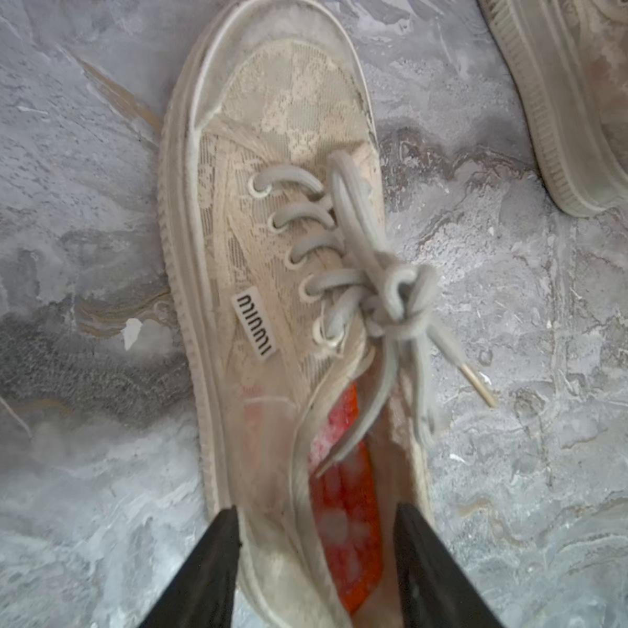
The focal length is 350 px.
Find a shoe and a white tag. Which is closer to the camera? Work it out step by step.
Shoe: at (617, 112), depth ≈ 22.9 cm
White tag: at (248, 304), depth ≈ 12.5 cm
Compare the depths: 12.5 < 22.9
Closer to the camera: white tag
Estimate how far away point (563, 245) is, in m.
0.285
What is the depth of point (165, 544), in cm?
15.2
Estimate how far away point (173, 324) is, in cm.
15.9
